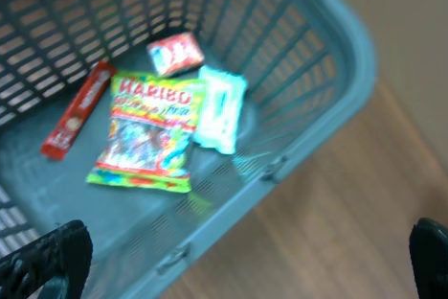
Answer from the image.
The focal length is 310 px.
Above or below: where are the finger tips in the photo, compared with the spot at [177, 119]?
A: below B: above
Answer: A
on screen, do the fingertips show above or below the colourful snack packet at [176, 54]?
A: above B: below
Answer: B
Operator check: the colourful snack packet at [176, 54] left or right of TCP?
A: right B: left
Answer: B
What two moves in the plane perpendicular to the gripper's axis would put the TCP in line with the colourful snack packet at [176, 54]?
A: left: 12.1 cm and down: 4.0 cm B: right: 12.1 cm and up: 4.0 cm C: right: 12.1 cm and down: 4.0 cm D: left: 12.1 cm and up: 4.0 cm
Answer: A
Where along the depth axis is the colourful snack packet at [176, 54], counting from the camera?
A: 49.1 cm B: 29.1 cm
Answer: A
